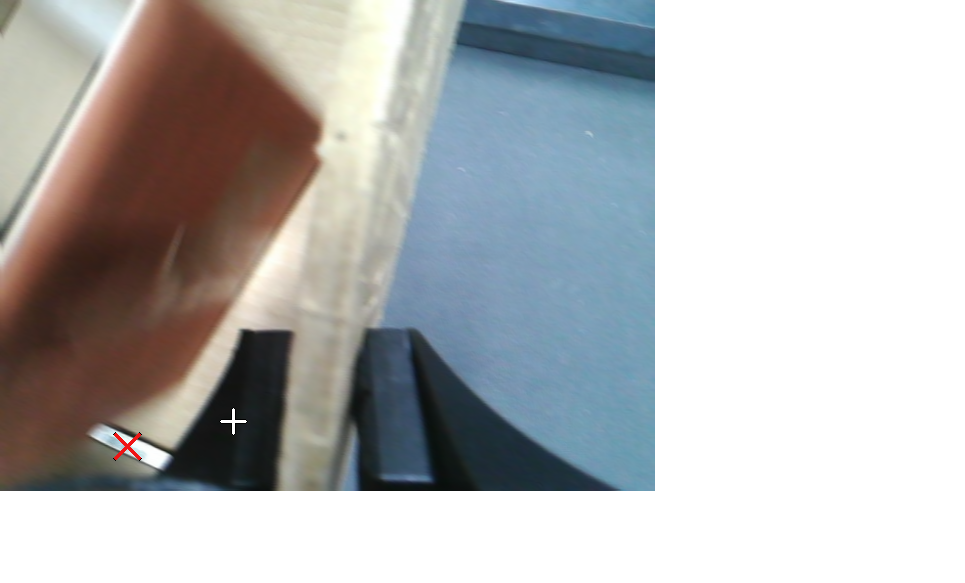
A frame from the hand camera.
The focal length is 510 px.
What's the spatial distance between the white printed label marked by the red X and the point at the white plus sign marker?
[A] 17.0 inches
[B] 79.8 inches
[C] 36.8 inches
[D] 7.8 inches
[D]
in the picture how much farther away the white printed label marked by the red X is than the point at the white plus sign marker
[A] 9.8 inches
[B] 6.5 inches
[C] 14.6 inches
[B]
